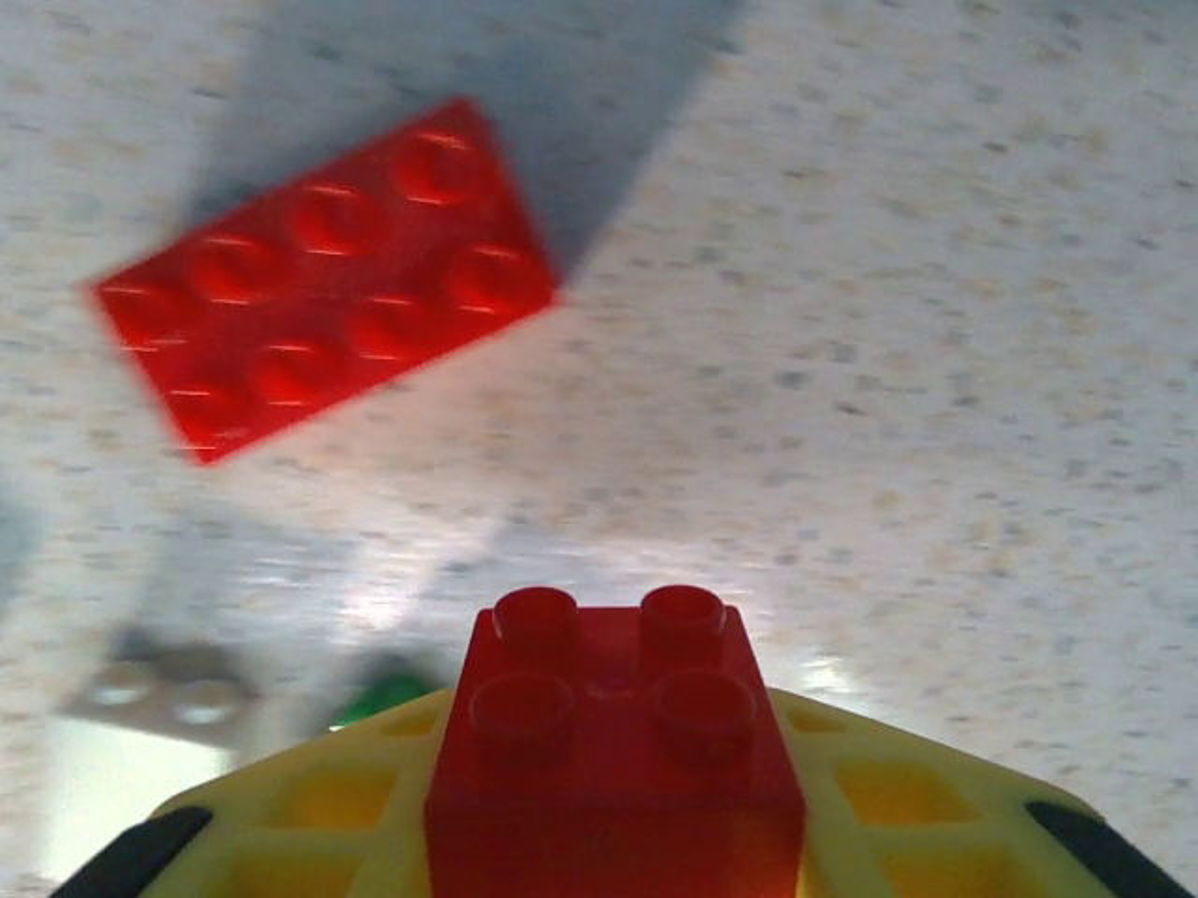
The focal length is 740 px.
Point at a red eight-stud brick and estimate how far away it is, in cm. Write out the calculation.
Pixel: (328, 272)
Opposite edges: (145, 374), (519, 194)
Size in pixels = √((519 − 145)² + (374 − 194)²) = 415 px
True size ≈ 6.1 cm
Depth = focal length × true size / size in pixels = 740 × 6.1 / 415 = 10.9 cm
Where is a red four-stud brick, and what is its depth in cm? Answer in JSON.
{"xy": [616, 749], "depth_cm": 6.6}
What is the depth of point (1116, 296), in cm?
12.7
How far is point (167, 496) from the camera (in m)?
0.134
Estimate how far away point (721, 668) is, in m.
0.076
